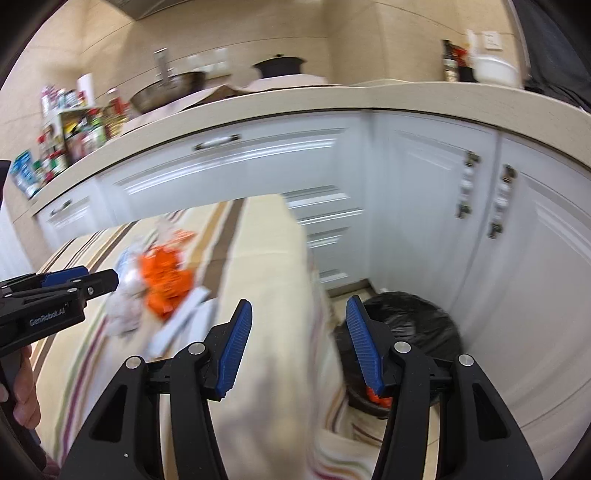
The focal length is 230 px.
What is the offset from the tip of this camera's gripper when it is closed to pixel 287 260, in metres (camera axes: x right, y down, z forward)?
(-0.013, -0.022, 0.131)

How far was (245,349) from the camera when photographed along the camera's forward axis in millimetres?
165

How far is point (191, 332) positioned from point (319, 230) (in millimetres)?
577

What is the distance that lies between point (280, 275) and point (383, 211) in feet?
1.658

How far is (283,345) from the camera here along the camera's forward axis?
0.548 feet

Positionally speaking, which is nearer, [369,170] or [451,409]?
[451,409]

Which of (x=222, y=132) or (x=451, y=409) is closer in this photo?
(x=451, y=409)

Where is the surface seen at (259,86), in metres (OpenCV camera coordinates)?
(-0.120, -0.501, 0.564)

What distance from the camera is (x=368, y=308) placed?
18.52 inches

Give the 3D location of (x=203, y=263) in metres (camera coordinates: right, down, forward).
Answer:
(-0.121, 0.019, 0.272)

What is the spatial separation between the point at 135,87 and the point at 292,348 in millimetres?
1292

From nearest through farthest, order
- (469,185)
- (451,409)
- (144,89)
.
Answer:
(451,409) → (469,185) → (144,89)

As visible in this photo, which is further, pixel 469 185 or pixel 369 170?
pixel 369 170

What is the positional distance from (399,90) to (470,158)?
225 millimetres

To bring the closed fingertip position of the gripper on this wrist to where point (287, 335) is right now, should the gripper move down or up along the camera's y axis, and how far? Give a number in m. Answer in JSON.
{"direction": "down", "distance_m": 0.035}

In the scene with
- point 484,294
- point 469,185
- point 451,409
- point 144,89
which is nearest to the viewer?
point 451,409

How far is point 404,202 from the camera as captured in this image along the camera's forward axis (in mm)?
520

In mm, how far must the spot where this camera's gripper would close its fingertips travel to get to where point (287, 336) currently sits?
58

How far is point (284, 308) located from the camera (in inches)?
7.84

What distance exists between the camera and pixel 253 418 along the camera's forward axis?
0.117 meters

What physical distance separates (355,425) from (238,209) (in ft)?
2.171

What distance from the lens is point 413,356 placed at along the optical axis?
0.222ft

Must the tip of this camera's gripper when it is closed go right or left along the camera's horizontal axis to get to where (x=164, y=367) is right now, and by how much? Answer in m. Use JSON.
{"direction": "left", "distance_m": 0.052}

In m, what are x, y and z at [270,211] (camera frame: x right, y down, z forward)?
(-0.046, -0.062, 0.377)

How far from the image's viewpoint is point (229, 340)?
83 mm

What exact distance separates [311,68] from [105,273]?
118.2 cm

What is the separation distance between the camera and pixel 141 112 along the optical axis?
55.2 cm
